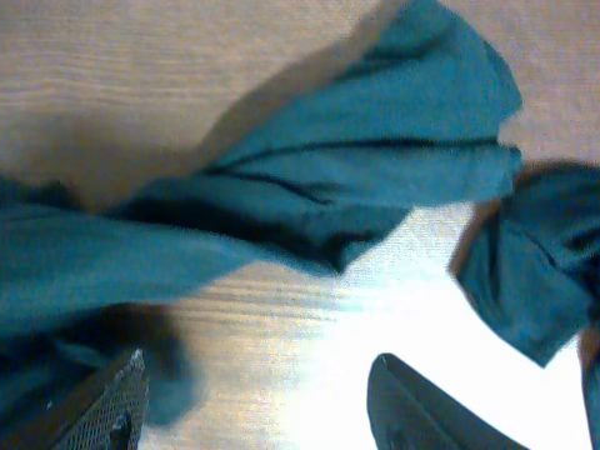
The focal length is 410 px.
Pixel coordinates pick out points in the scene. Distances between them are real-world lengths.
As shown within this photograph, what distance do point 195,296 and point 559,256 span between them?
0.878 feet

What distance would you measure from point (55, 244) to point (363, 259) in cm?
21.6

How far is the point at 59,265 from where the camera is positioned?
22.1 cm

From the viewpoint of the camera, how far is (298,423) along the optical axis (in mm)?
334

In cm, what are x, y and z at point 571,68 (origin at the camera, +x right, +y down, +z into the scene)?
(19.8, -11.5, 31.7)

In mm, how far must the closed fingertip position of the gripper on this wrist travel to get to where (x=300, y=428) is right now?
275

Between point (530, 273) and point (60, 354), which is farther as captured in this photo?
point (530, 273)

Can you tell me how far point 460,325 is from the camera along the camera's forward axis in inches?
13.10

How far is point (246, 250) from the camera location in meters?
0.259

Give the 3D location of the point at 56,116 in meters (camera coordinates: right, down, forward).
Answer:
(-0.192, -0.086, 0.300)

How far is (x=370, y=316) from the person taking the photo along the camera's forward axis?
328 mm

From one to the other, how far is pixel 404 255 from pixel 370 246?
0.028 metres

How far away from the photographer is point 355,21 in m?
0.306

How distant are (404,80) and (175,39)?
0.563 feet

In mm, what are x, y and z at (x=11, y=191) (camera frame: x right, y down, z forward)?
(-230, -27, 300)

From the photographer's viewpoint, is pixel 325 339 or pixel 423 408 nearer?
pixel 423 408

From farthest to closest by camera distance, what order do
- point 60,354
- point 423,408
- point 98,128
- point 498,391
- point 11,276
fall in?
point 498,391, point 98,128, point 60,354, point 11,276, point 423,408

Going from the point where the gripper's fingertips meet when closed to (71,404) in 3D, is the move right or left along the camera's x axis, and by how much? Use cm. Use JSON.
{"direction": "left", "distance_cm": 2.7}

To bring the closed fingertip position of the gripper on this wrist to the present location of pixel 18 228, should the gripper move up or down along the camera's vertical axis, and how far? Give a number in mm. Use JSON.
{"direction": "up", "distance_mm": 33}

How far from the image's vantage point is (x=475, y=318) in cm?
33.3

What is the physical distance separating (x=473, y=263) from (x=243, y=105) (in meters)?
0.213

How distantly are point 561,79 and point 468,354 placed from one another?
0.218m

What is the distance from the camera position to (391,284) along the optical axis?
0.326 metres

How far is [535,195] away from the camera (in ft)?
1.018

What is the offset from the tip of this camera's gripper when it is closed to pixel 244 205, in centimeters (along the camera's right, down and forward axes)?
(-2.9, -4.8, 19.2)

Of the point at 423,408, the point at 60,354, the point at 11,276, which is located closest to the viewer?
the point at 423,408
